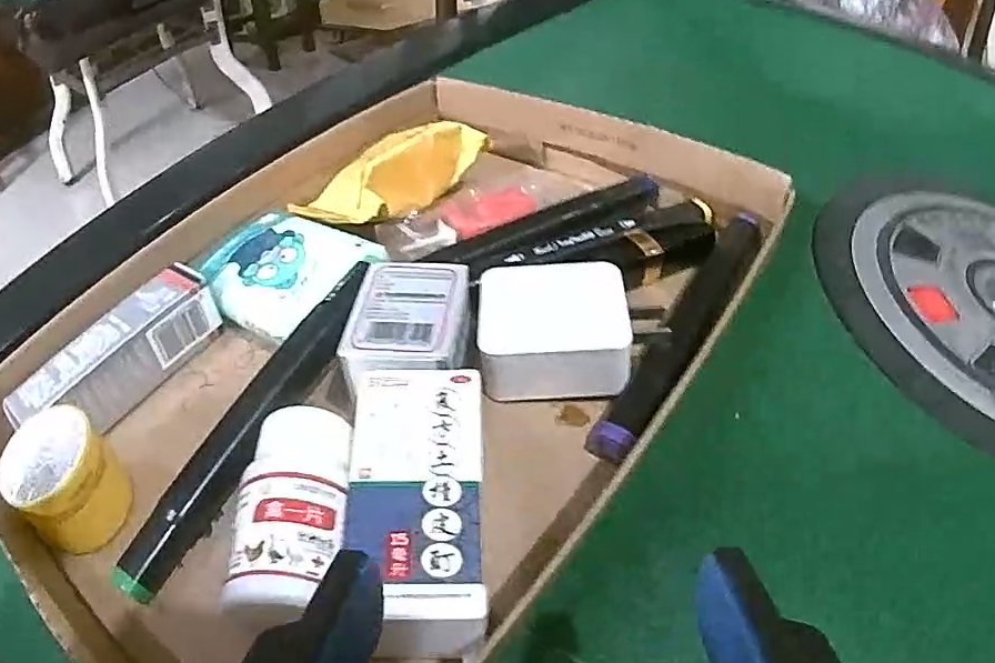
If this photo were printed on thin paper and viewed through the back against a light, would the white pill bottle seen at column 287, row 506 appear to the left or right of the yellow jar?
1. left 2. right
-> 1. left
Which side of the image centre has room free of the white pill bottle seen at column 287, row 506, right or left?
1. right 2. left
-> 1. right
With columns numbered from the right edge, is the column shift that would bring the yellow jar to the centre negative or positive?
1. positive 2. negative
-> 2. negative
